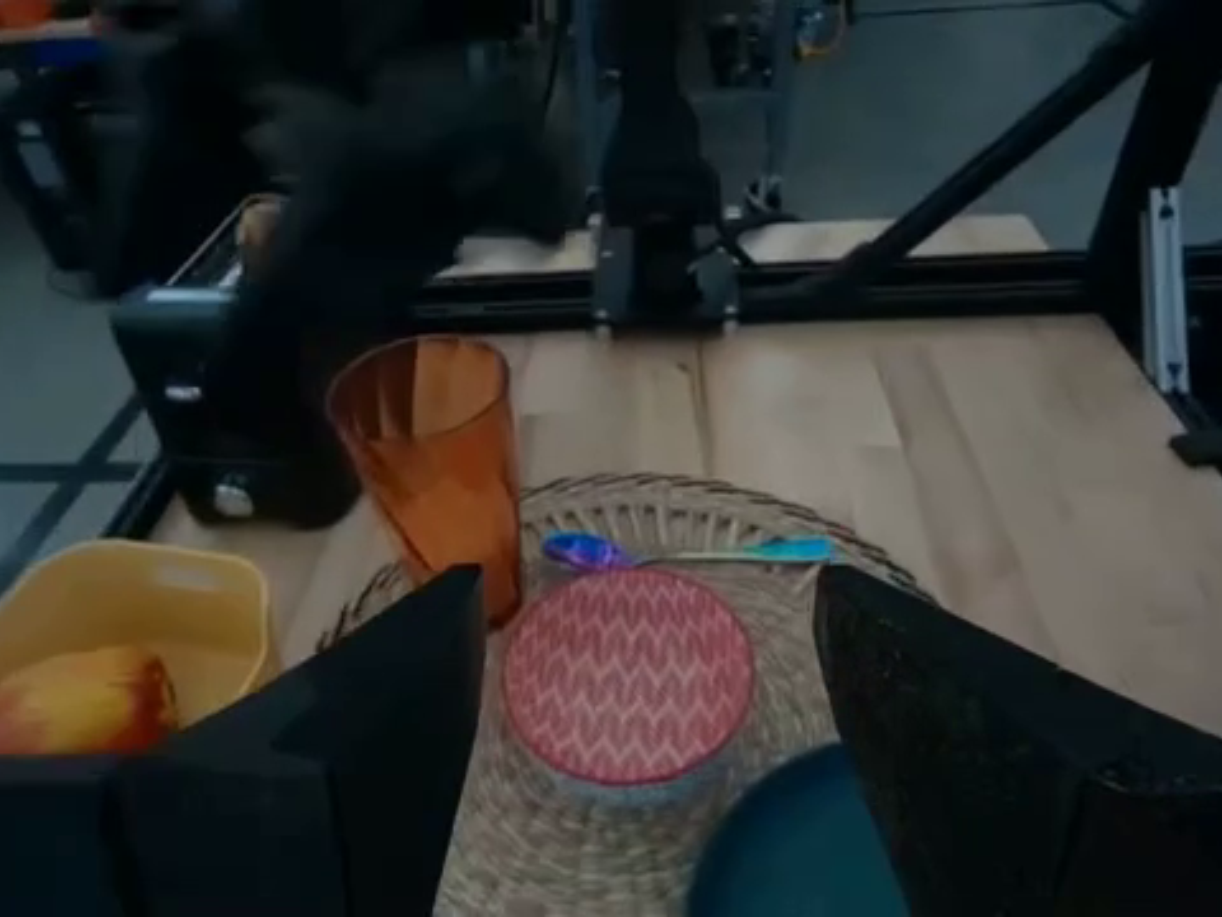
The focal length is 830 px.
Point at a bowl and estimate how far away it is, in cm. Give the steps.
Location: (625, 676)
Edges: (502, 677), (754, 677)
Span in the image = 754 − 502 = 252 px
Real span ≈ 11.8 cm
Depth = focal length × real span ÷ span in the image = 830 × 11.8 ÷ 252 = 38.9 cm
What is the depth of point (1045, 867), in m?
0.06
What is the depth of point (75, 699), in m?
0.40
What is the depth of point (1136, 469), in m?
0.55
